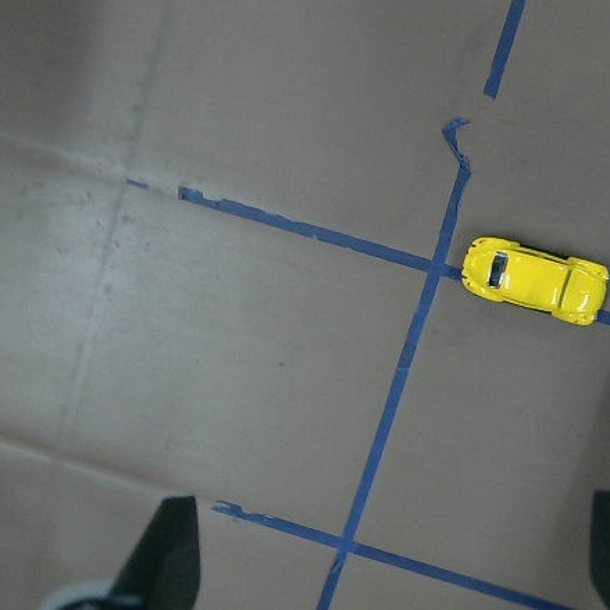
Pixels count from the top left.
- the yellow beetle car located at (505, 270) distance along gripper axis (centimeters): 32
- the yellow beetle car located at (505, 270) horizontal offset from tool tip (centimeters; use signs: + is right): 11
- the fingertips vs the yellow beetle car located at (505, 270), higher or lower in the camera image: lower
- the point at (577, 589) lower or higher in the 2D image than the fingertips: lower
